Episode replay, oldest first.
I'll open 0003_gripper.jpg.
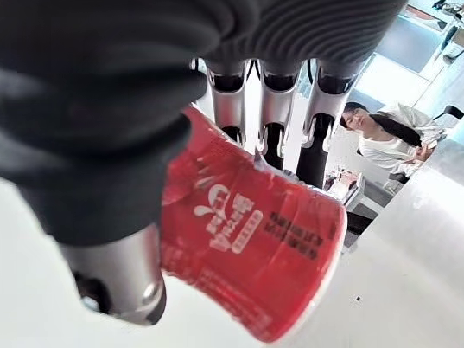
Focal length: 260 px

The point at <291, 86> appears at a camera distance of 138 mm.
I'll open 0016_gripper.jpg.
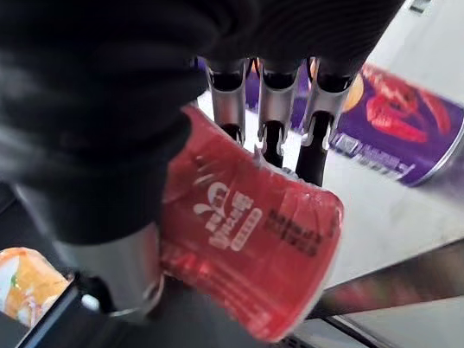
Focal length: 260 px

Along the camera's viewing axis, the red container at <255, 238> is 86 mm out.
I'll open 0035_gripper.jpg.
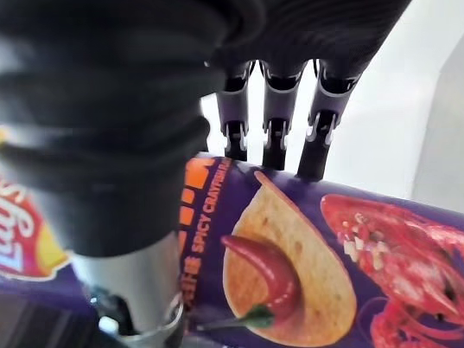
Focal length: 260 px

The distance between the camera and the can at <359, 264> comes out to 88 mm.
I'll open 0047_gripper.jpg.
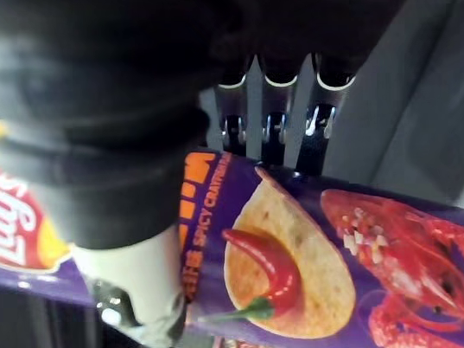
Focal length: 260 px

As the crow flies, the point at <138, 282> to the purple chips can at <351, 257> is 70 mm.
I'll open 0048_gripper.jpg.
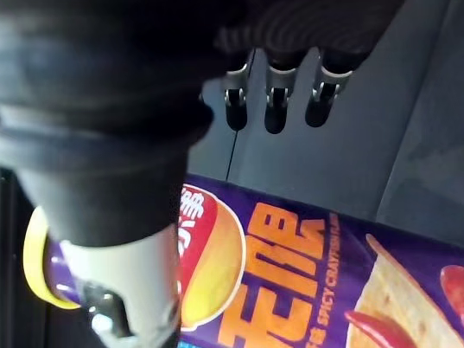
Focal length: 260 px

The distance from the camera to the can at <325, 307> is 87 mm.
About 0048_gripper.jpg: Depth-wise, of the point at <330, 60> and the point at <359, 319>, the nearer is the point at <359, 319>.
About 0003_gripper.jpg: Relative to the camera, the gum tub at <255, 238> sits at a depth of 88 mm.
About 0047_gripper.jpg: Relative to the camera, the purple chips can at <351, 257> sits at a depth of 91 mm.
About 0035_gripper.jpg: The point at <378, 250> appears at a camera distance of 90 mm.
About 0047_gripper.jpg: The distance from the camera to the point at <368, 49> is 80 mm.
